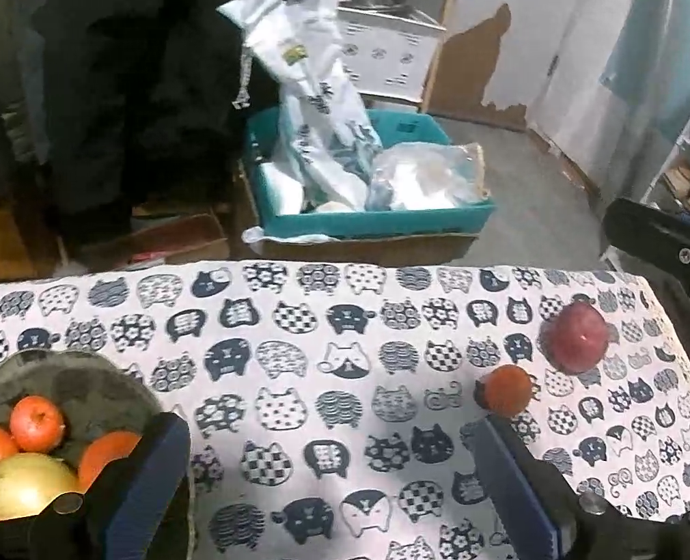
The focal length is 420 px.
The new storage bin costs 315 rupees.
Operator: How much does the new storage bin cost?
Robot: 315 rupees
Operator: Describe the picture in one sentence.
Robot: A gripper reaches over a patterned tablecloth with some fruit and a dark bowl on it, with a bin of bags on the floor behind.
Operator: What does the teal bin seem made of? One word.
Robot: Plastic
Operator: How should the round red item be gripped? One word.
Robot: Gently
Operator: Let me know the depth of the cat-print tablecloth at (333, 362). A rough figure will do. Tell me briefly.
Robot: Maybe 36 centimetres.
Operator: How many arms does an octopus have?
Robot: Eight arms
